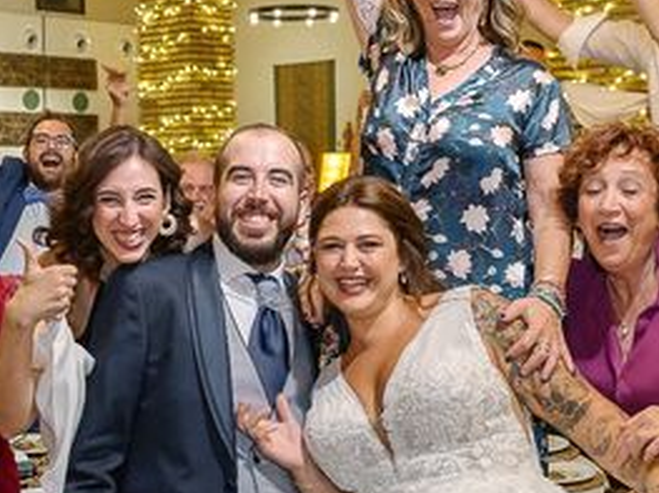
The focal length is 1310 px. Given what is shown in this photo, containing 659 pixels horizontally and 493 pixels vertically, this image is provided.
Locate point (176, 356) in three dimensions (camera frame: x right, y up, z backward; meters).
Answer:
(-0.27, -0.20, -2.33)

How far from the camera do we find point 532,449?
2.33 m

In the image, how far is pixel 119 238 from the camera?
256cm

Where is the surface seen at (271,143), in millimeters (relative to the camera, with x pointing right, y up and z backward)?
(-106, 187, -2394)

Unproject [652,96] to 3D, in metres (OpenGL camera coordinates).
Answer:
(1.01, 0.47, -4.17)

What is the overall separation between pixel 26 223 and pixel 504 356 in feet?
9.55

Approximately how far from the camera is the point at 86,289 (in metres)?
3.04

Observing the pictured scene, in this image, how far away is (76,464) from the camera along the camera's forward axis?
7.59 feet

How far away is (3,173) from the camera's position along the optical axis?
4.81 meters

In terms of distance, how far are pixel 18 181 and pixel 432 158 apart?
8.69ft

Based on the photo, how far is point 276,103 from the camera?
16.2 meters

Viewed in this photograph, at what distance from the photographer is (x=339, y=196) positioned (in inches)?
91.1

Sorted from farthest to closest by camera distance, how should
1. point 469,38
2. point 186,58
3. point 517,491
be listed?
point 186,58 > point 469,38 > point 517,491

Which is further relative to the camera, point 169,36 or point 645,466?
point 169,36

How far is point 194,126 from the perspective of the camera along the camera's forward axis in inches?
335

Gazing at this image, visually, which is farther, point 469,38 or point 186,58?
point 186,58

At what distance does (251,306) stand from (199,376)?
7.1 inches

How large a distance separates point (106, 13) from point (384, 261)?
1427 cm

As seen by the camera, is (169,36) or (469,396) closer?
(469,396)

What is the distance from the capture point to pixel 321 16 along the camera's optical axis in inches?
510

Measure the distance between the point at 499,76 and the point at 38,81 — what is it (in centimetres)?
1241

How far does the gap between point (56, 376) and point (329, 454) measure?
715 millimetres

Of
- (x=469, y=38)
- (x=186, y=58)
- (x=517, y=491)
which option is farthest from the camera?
(x=186, y=58)
